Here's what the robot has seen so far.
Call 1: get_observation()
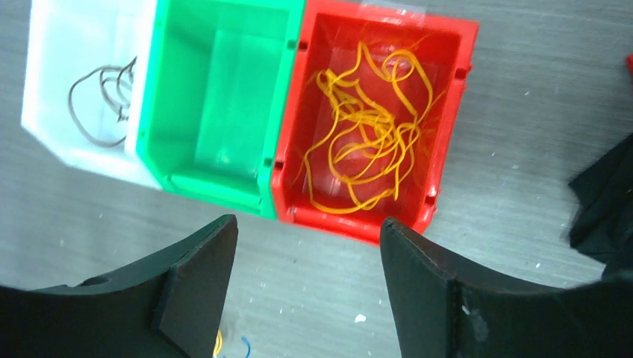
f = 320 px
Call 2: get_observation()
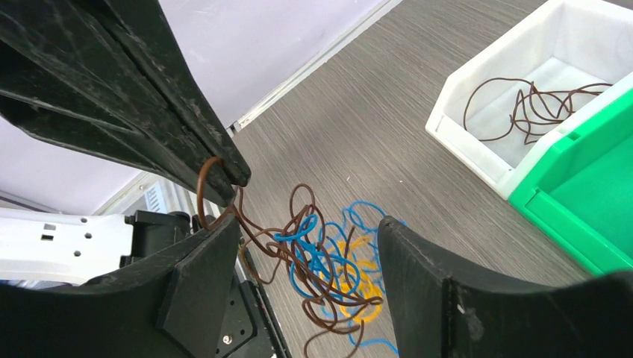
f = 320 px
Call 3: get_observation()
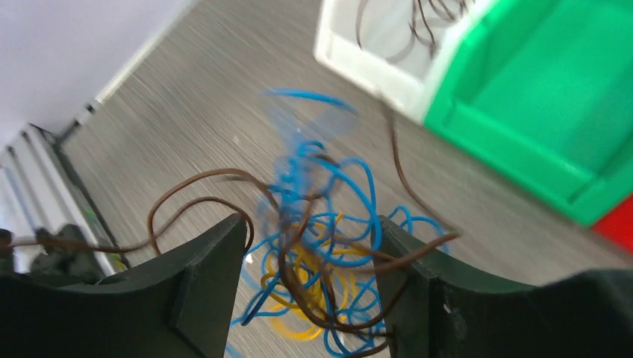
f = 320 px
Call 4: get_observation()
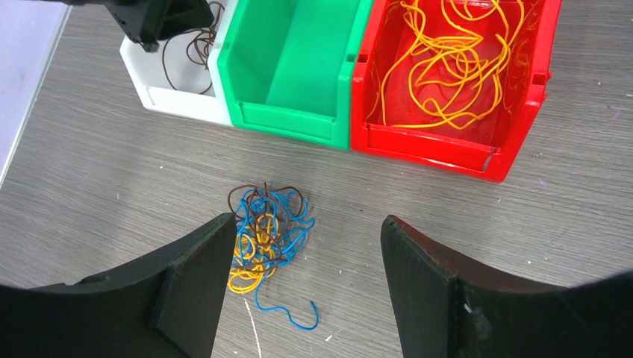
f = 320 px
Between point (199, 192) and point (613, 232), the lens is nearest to point (613, 232).
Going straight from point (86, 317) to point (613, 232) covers 31.5cm.
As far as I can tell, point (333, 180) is 30.7cm from the camera.
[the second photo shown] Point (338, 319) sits 35.0cm from the camera.
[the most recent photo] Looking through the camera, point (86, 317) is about 5.2cm away.
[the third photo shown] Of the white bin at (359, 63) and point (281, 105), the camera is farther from point (281, 105).
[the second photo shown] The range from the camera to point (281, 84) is 59.6cm.
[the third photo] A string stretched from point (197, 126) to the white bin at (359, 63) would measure 19.5cm.
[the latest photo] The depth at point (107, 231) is 38.2cm.
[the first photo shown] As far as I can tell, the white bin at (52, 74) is 29.7cm from the camera.
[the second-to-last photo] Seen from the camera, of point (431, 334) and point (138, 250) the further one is point (138, 250).
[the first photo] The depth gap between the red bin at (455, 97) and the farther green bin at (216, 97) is 11.2cm.
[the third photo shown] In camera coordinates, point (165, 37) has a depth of 43.3cm.
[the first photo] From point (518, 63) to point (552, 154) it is 8.5cm.
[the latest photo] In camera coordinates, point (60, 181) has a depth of 42.4cm.
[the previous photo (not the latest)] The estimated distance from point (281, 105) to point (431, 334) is 28.6cm.
